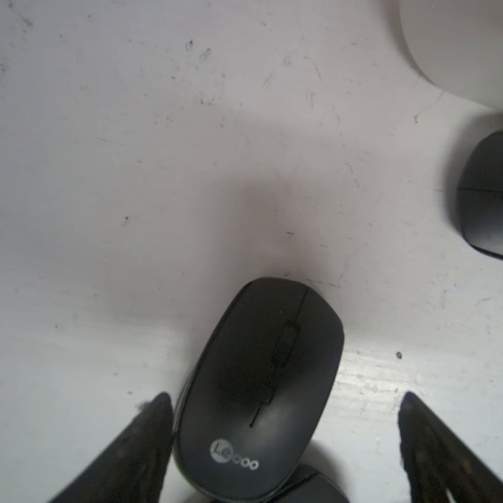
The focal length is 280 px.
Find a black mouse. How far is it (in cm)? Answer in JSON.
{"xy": [257, 391], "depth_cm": 11.3}
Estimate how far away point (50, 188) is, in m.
0.13
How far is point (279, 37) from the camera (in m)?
0.13
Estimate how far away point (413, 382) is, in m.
0.15
